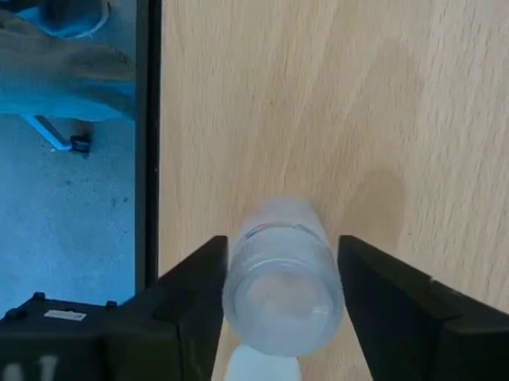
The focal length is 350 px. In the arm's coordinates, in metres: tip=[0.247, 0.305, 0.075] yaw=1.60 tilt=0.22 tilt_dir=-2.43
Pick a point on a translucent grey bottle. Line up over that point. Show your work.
Translucent grey bottle: pixel (280, 280)
Spot straight below the gripper: (291, 249)
Error right in the picture ≈ -0.002 m
Error up in the picture ≈ 0.000 m
Picture right, in the arm's axes = (cos(yaw), sin(yaw)) = (cos(1.60), sin(1.60)) = (-0.029, 1.000)
Picture up, in the arm's axes = (-sin(yaw), cos(yaw)) = (-1.000, -0.029)
Move = error right × picture right + error up × picture up = -0.002 × (-0.029, 1.000) + 0.000 × (-1.000, -0.029) = (0.000, -0.002) m
Goal = tip + move = (0.247, 0.305) + (0.000, -0.002) = (0.247, 0.303) m
Distance to move = √(0.000² + (-0.002)²) = 0.002 m
Lined up before the move (within 0.02 m)? 0.002 < 0.02, so yes
